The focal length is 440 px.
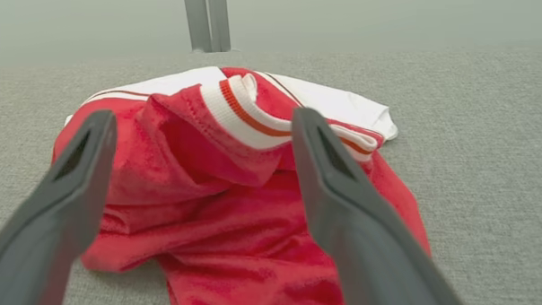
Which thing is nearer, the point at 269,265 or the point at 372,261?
the point at 372,261

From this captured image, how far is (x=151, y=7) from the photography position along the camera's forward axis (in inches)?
29.71

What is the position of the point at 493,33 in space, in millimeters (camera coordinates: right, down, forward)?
(353, -193, 761)

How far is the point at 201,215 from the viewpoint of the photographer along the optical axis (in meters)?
0.213

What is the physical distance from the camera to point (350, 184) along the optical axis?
8.8 centimetres

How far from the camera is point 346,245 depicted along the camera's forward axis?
83 mm

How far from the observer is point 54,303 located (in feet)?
0.233

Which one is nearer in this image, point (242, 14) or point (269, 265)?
point (269, 265)

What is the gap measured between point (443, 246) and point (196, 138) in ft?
0.509

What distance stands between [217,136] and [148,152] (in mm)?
32

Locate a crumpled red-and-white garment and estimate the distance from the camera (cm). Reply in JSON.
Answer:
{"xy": [233, 268], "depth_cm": 21.2}

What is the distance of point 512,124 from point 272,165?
228 mm

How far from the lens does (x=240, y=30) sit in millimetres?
773

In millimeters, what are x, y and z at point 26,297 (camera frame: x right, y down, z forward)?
(-35, 21, 62)

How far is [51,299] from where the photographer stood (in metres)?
0.069

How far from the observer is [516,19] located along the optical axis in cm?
75.0

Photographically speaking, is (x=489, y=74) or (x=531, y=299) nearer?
(x=531, y=299)

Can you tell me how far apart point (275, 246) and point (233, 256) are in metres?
0.020
